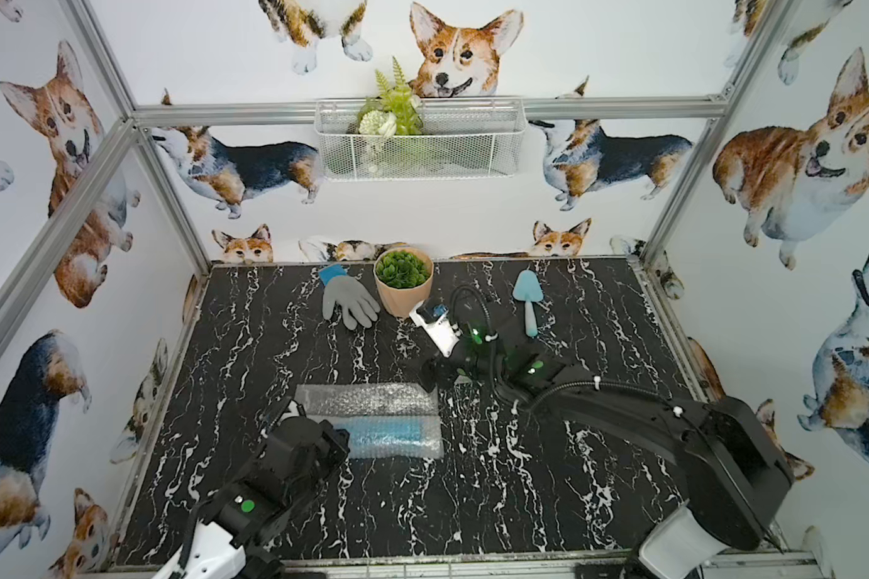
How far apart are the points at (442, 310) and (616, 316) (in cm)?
60.9
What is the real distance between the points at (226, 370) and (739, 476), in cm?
92.6
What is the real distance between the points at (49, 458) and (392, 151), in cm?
75.3
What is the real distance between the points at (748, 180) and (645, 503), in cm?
66.0
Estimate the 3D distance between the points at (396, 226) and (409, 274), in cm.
20.8
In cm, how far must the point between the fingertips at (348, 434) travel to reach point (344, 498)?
13.5
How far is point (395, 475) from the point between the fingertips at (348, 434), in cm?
14.3
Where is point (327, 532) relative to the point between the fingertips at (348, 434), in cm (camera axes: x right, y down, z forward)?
-3.5, 17.2, -0.1
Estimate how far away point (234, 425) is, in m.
0.954
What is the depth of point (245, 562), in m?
0.560
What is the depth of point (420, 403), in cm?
96.1
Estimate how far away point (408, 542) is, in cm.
80.9
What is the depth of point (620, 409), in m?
0.540
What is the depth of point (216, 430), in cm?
94.7
